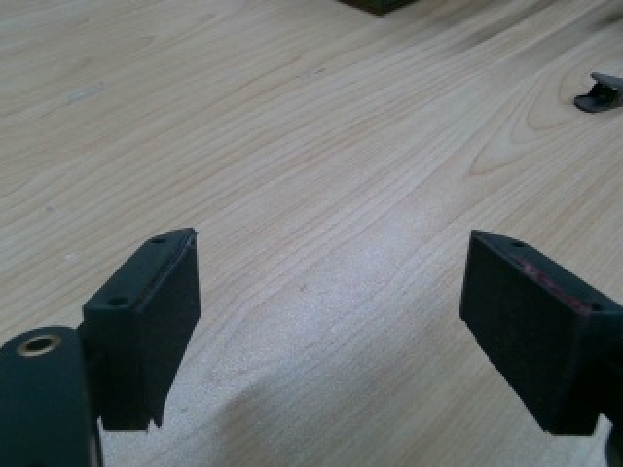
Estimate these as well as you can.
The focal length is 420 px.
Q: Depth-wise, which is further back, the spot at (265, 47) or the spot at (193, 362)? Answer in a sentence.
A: Of the spot at (265, 47) and the spot at (193, 362), the camera is farther from the spot at (265, 47).
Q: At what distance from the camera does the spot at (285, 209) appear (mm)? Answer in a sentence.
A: From the lens, the spot at (285, 209) is about 183 mm away.
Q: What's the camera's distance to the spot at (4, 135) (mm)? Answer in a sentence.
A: Measured from the camera, the spot at (4, 135) is 223 mm away.
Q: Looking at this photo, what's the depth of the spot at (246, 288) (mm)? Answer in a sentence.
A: From the lens, the spot at (246, 288) is about 155 mm away.
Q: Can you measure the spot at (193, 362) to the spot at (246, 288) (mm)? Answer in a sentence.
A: Going straight from the spot at (193, 362) to the spot at (246, 288) covers 32 mm.
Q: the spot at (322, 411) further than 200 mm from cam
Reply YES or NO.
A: NO
